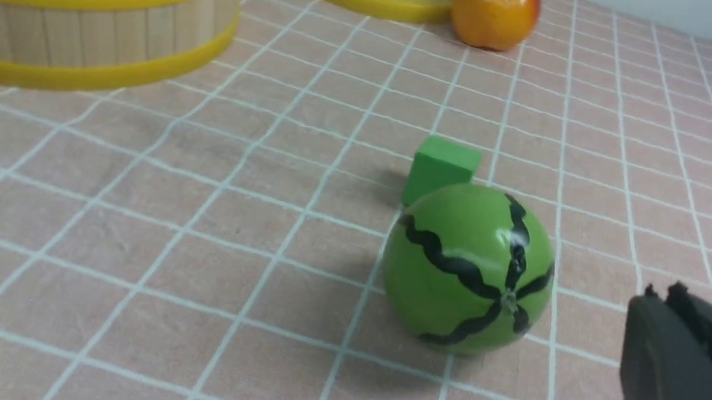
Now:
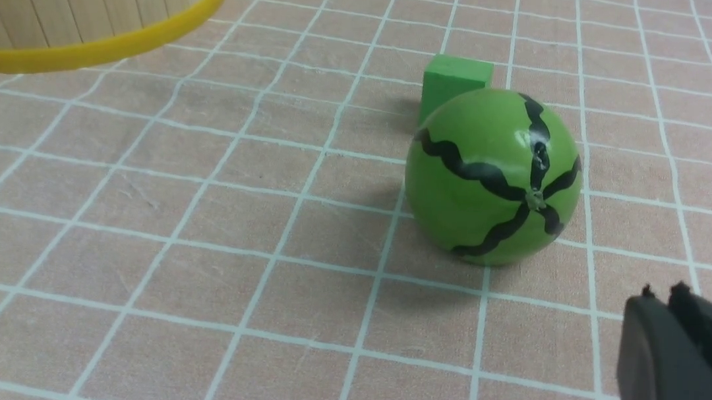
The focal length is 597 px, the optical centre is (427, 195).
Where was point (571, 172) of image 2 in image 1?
[545, 277]
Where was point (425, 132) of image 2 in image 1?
[410, 218]
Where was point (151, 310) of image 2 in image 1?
[105, 361]
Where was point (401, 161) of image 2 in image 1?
[379, 233]
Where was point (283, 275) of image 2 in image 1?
[245, 340]
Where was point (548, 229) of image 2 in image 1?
[516, 329]
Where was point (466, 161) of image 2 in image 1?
[446, 253]
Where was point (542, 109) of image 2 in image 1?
[525, 213]
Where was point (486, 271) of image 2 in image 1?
[449, 358]
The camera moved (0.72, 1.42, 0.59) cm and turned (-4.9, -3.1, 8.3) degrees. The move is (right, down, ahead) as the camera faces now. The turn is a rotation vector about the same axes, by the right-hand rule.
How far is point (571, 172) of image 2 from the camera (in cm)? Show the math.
Same point in image 1: (545, 277)
Lens distortion: small
Without the rotation = (545, 277) rotated by (4.9, 3.1, -8.3) degrees = (585, 206)
Shift in y = 206 - 172 = 34 px
Pixels from centre = 206 - 195 = 11 px
Depth = (focal length * move down - pixels from centre * move ahead) / shift = (597 * 1.42 - 11 * 0.59) / 34 = (847.74 - 6.49) / 34 = 841.25 / 34 = 24.7 cm
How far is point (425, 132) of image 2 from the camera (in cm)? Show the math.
Same point in image 1: (410, 218)
Lens distortion: small
Without the rotation = (410, 218) rotated by (4.9, 3.1, -8.3) degrees = (442, 167)
Shift in y = 167 - 132 = 35 px
Pixels from centre = 167 - 195 = -28 px
Depth = (focal length * move down - pixels from centre * move ahead) / shift = (597 * 1.42 - (-28) * 0.59) / 35 = (847.74 - (-16.52)) / 35 = 864.26 / 35 = 24.7 cm
